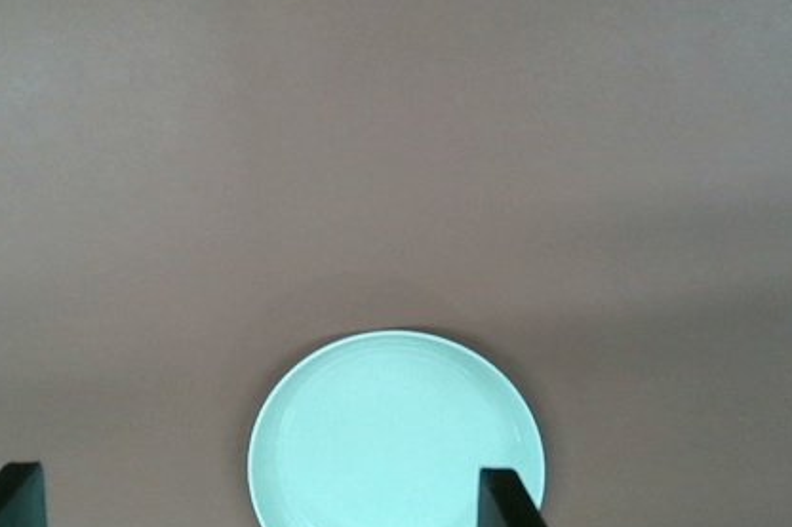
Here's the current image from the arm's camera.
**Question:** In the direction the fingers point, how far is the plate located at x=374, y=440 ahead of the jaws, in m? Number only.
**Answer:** 0.33

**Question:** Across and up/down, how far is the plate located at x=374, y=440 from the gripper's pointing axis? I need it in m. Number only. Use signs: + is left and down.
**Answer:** (-0.05, 0.14)

